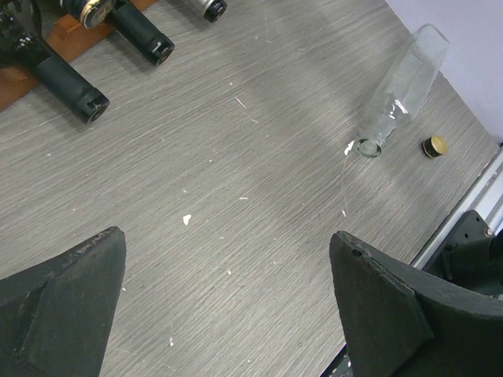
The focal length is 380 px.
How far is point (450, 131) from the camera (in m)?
0.559
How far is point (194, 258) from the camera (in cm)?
33.7
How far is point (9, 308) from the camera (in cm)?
7.3
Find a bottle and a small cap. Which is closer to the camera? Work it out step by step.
Bottle: at (394, 103), depth ≈ 45.1 cm
Small cap: at (216, 9), depth ≈ 40.6 cm
Comparison: 40.6 < 45.1
Closer to the camera: small cap
